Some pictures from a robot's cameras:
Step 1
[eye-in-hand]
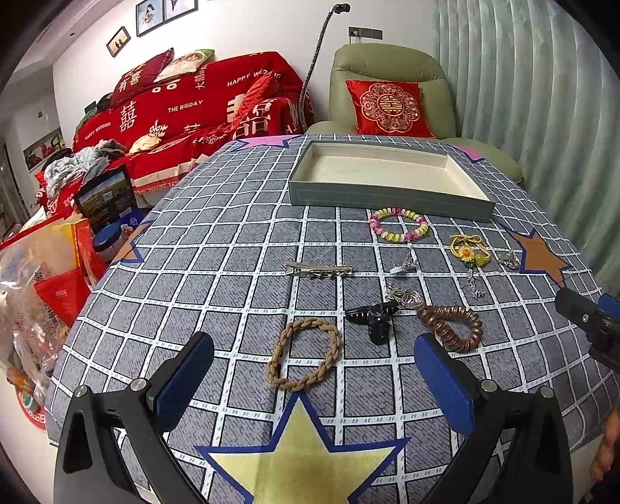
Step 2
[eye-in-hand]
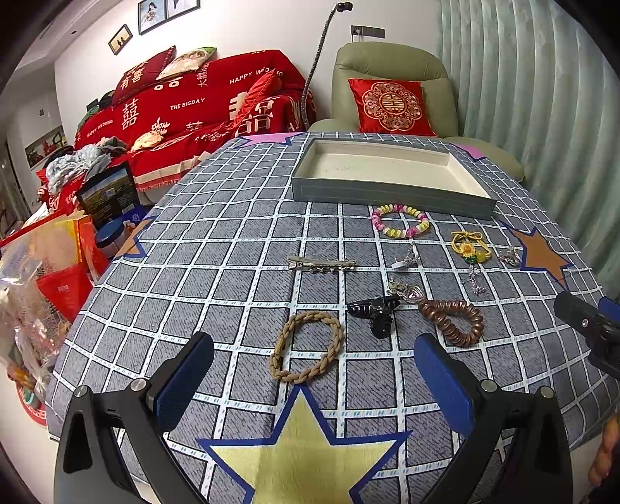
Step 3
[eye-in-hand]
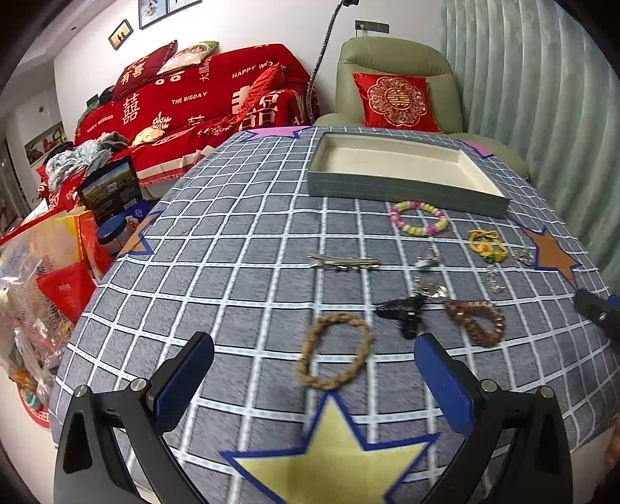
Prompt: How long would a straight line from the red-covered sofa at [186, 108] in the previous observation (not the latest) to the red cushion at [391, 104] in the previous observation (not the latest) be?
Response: Going straight from the red-covered sofa at [186, 108] in the previous observation (not the latest) to the red cushion at [391, 104] in the previous observation (not the latest) covers 141.8 cm.

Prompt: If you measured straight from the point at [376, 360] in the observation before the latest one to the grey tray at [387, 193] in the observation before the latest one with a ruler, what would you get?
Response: Measured point to point, the point at [376, 360] in the observation before the latest one and the grey tray at [387, 193] in the observation before the latest one are 20.8 cm apart.

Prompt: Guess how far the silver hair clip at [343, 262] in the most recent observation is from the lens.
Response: The image puts the silver hair clip at [343, 262] in the most recent observation at a depth of 21.6 cm.

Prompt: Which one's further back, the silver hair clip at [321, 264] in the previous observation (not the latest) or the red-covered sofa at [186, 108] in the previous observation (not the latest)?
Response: Of the silver hair clip at [321, 264] in the previous observation (not the latest) and the red-covered sofa at [186, 108] in the previous observation (not the latest), the one sitting further away is the red-covered sofa.

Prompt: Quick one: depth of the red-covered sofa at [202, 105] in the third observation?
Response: The distance from the camera to the red-covered sofa at [202, 105] in the third observation is 128.4 cm.

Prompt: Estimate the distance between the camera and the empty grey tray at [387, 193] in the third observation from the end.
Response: Looking through the camera, the empty grey tray at [387, 193] in the third observation from the end is about 27.8 cm away.

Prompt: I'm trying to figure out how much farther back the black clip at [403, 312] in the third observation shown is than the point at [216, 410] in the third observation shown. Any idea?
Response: Depth-wise, the black clip at [403, 312] in the third observation shown exceeds the point at [216, 410] in the third observation shown by 3.2 cm.

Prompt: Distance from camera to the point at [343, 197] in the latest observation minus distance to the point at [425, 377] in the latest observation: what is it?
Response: Taking the point at [425, 377] in the latest observation as the reference, the point at [343, 197] in the latest observation is farther away by 20.4 cm.

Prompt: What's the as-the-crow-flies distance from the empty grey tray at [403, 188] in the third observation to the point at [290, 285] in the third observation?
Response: The straight-line distance between the empty grey tray at [403, 188] in the third observation and the point at [290, 285] in the third observation is 18.4 cm.

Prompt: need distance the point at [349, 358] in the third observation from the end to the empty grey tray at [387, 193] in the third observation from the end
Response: Taking depth into account, the point at [349, 358] in the third observation from the end and the empty grey tray at [387, 193] in the third observation from the end are 20.6 cm apart.

